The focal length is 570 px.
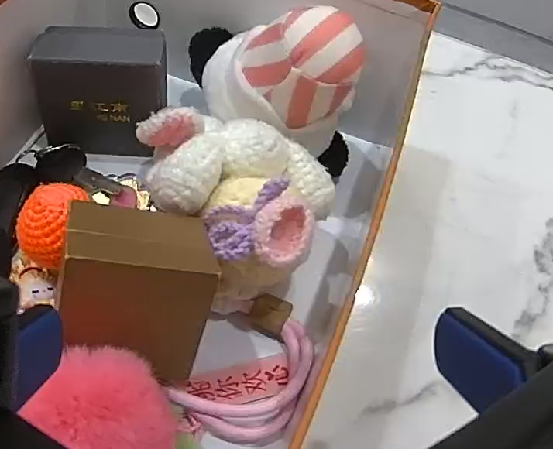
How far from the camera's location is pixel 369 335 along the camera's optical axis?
294 millimetres

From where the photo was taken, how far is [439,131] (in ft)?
1.295

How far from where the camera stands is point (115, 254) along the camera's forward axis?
0.203m

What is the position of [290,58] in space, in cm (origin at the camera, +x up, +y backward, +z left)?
(7.6, -26.1, -0.7)

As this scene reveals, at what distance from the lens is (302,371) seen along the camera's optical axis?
0.266 m

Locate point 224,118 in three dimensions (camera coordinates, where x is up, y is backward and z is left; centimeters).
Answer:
(5.6, -30.5, 2.8)

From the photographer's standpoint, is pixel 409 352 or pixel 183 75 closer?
pixel 409 352

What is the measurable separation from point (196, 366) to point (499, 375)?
7.24 inches

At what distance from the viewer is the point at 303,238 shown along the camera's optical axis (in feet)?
0.771

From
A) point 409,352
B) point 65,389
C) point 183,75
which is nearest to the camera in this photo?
point 65,389

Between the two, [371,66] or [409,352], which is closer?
[409,352]

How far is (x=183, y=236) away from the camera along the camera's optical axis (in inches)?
8.94

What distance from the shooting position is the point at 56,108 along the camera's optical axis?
304 mm

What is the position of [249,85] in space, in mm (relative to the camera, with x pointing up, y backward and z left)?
(68, -283, 13)

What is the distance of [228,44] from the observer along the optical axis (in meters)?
0.308

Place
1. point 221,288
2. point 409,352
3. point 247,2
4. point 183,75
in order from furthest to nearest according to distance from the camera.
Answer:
point 183,75 → point 247,2 → point 409,352 → point 221,288

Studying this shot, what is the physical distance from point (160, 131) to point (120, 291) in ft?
0.278

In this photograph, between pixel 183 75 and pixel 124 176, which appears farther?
pixel 183 75

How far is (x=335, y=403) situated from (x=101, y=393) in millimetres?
120

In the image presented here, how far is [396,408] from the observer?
27.0 cm

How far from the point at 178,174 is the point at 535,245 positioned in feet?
0.757

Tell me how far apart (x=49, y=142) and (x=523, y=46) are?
1.196 meters
